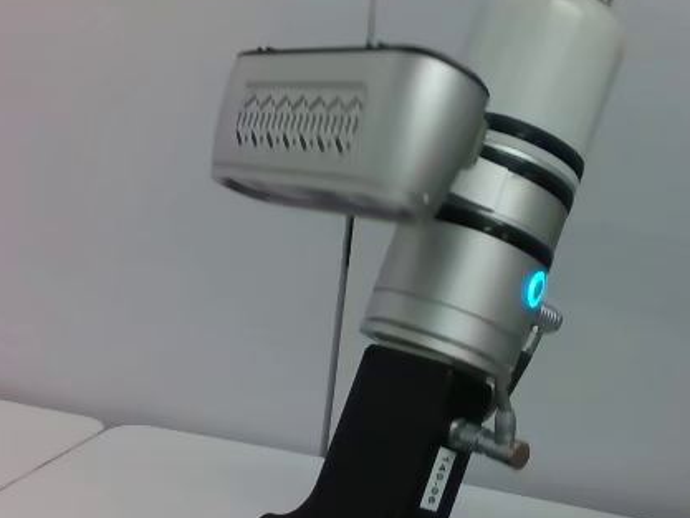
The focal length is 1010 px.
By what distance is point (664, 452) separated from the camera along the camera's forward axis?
30.78 inches

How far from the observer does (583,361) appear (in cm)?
78.6

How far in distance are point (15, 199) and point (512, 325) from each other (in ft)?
2.052

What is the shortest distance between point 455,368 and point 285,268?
0.493 meters

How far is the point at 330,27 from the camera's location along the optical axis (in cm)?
79.4

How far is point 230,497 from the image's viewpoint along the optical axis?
2.376ft

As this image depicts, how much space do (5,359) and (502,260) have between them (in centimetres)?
65.5

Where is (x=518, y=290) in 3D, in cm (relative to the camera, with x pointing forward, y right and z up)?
(35.1, 6.1, -1.1)

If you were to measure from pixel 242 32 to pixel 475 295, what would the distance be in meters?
0.518

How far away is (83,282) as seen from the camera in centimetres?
86.9

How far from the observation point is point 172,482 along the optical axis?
0.741 meters

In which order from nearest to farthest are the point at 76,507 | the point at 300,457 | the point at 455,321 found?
the point at 455,321 < the point at 76,507 < the point at 300,457

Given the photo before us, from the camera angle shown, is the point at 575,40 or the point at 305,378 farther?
the point at 305,378

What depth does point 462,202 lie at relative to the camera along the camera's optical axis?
349 millimetres

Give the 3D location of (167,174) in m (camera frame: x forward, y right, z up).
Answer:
(0.839, -0.145, 0.069)

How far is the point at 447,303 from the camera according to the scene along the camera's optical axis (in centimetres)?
34.5

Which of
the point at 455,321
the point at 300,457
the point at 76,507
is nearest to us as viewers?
the point at 455,321

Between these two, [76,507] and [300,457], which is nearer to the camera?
[76,507]

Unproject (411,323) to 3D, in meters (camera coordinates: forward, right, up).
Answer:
(0.348, 0.023, -0.022)

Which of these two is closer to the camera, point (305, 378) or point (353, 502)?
point (353, 502)

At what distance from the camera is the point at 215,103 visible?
0.822m

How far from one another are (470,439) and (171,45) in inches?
22.17

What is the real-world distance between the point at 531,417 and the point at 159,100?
395mm
